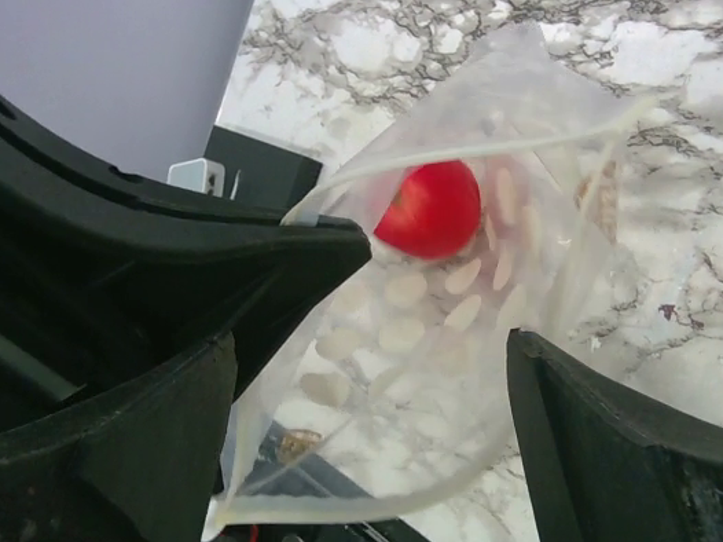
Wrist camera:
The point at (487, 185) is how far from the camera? Close to 15.0 inches.
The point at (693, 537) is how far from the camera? Close to 2.2 inches.
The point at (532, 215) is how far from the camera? Close to 14.2 inches.
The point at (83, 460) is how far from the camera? Close to 3.1 inches.
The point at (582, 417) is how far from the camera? Close to 3.5 inches.
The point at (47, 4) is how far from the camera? Close to 21.2 inches.
